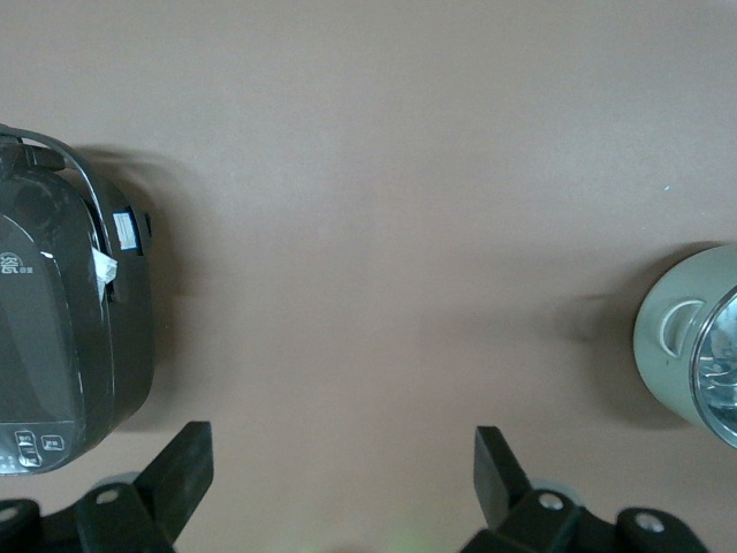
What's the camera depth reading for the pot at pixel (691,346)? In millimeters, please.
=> roughly 499 millimetres
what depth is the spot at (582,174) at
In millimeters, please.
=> roughly 598 millimetres
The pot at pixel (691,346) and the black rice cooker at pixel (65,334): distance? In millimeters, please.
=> roughly 683 millimetres
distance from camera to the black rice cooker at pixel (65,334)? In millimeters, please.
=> roughly 462 millimetres
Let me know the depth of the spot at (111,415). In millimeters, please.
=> roughly 529 millimetres
